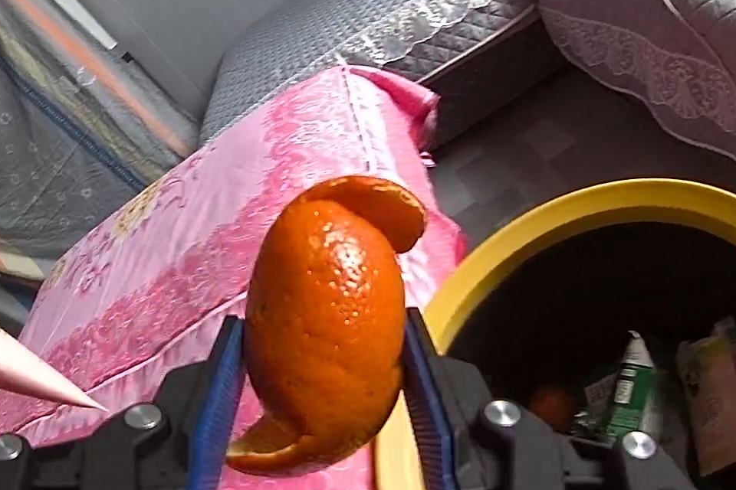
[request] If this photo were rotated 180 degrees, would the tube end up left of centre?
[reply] no
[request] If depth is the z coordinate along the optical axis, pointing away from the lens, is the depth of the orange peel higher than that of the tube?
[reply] no
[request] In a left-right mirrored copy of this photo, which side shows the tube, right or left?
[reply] right
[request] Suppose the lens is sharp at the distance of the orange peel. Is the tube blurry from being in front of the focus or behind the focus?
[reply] behind the focus
